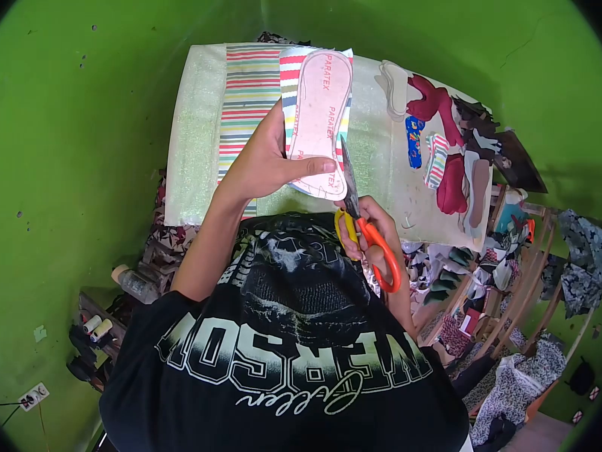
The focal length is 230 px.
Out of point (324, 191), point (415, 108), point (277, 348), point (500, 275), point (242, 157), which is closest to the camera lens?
point (277, 348)

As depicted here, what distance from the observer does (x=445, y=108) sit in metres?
0.64

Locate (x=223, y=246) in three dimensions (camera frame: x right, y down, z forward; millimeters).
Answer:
(-104, 27, 298)

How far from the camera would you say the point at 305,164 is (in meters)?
0.24

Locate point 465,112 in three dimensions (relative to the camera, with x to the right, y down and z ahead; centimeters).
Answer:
(59.3, -40.3, 60.1)

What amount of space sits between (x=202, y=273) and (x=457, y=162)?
32.28 inches

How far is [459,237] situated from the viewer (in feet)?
2.41

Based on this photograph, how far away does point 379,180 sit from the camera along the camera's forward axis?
2.206ft

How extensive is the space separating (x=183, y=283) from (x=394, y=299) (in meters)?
0.32

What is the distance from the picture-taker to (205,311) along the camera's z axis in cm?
23.3

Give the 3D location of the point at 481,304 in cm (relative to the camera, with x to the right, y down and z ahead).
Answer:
(99.0, 43.2, 92.5)

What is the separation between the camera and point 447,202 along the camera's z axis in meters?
0.69

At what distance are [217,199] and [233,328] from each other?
0.14 meters

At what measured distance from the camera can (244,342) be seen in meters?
0.19

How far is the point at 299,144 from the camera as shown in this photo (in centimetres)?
25.0

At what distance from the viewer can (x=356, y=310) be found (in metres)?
0.27

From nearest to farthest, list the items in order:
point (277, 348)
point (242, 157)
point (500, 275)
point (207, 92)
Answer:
point (277, 348)
point (242, 157)
point (207, 92)
point (500, 275)

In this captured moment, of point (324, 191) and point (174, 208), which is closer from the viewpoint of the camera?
point (324, 191)

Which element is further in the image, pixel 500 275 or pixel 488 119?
pixel 500 275

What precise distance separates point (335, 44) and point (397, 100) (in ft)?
3.45

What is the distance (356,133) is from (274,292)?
1.798 ft

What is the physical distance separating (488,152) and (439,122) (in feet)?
0.78

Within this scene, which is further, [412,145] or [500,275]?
[500,275]
